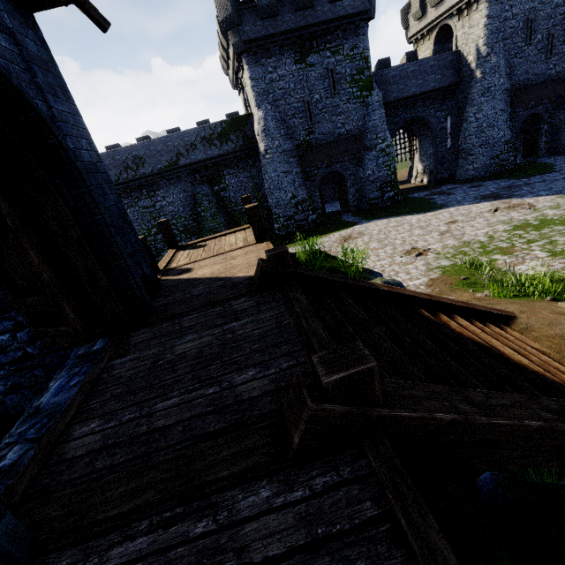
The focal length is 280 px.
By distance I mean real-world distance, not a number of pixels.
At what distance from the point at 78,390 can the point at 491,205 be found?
22038 millimetres

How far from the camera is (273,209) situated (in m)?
25.4

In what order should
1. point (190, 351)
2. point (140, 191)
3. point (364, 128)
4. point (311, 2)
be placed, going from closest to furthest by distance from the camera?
point (190, 351) → point (311, 2) → point (364, 128) → point (140, 191)

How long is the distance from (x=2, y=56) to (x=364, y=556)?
237 inches

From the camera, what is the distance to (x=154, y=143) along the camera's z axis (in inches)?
948

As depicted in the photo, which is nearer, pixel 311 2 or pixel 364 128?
pixel 311 2

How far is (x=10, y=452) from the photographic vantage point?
2.73 m

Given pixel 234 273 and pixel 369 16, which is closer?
pixel 234 273

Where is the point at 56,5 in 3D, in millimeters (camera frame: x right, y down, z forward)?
(-3400, -4156, 4242)

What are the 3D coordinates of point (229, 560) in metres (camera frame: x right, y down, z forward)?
(-0.29, 1.53, 1.55)

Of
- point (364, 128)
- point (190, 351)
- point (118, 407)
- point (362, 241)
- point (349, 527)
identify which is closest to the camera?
point (349, 527)

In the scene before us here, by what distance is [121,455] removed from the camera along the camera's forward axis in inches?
93.9

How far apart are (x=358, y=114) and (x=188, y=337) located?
2588cm

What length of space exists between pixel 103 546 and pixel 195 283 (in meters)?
4.45

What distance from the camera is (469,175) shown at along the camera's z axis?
27547 millimetres

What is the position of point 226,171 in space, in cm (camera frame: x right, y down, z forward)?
(-522, -1032, 2631)

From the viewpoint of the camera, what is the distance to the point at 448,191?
81.9 ft

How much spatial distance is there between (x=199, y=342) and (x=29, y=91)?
406cm

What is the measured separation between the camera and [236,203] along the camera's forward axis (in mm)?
27484

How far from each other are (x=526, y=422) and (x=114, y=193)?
6.58m

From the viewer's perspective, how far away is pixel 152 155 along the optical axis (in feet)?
80.0

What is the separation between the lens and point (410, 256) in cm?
1395

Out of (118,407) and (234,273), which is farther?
(234,273)
